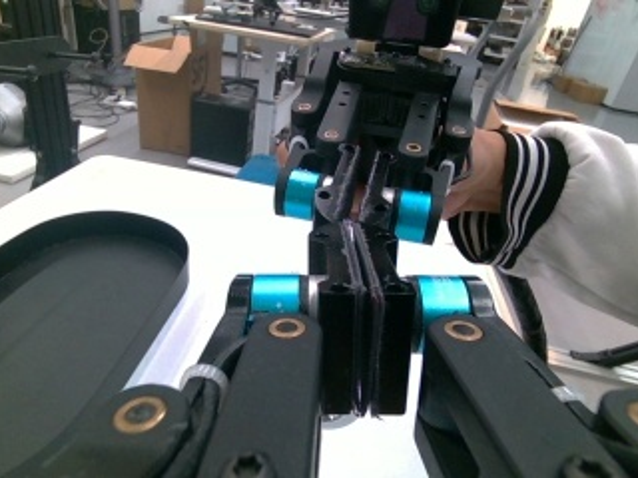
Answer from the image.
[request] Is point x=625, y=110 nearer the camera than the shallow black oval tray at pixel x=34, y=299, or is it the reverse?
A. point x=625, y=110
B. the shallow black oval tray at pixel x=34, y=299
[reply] B
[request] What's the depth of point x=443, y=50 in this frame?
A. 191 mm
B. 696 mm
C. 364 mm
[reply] A
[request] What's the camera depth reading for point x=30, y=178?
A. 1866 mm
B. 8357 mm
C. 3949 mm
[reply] A
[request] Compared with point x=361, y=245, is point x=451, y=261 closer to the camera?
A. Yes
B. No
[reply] B
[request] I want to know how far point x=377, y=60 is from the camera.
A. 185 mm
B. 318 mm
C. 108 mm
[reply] A
